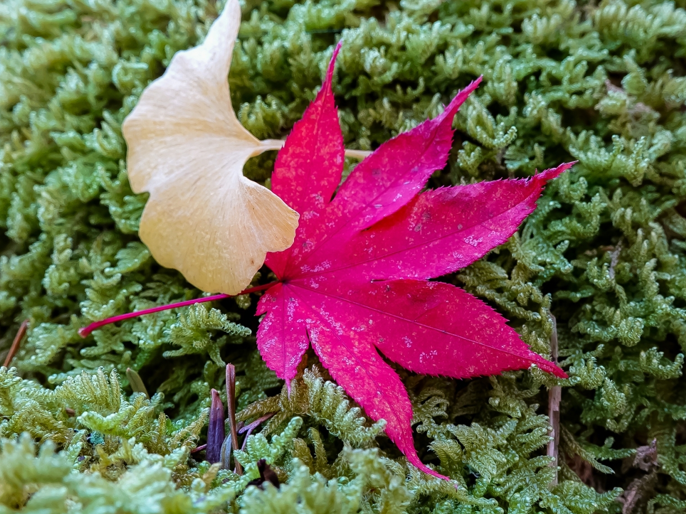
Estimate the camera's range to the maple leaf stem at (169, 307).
124 millimeters
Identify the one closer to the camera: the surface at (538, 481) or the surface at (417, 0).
the surface at (538, 481)
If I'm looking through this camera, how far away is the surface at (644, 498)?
127 millimeters
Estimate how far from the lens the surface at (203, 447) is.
117 millimeters
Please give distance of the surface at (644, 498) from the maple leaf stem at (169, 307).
83 millimeters
